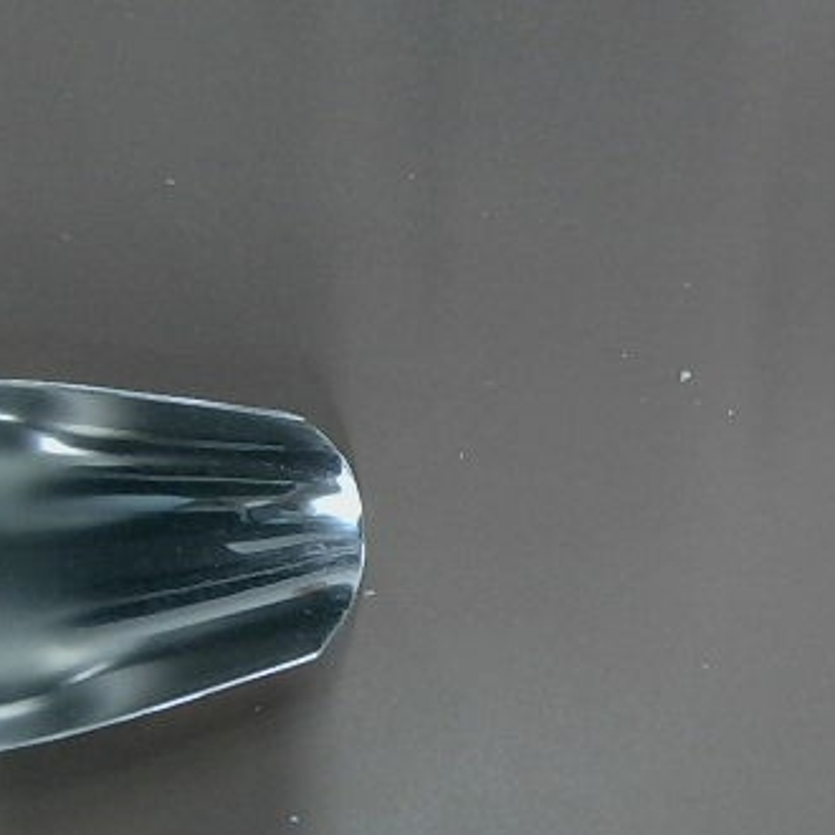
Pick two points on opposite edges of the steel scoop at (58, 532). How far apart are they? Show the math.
Physical span ≈ 9.5 cm
Endpoints: (58, 383), (58, 740)
Span in pixels = 740 - 383 = 357 px
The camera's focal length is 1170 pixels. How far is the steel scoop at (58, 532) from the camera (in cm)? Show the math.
Depth = focal length × physical span / span in pixels = 1170 × 9.5 / 357 = 31.1 cm
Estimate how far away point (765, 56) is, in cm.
34.8
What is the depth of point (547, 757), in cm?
35.4
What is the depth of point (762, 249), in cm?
35.1
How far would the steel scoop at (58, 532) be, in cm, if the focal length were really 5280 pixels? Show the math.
Depth = focal length × physical span / span in pixels = 5280 × 9.5 / 357 = 140.5 cm
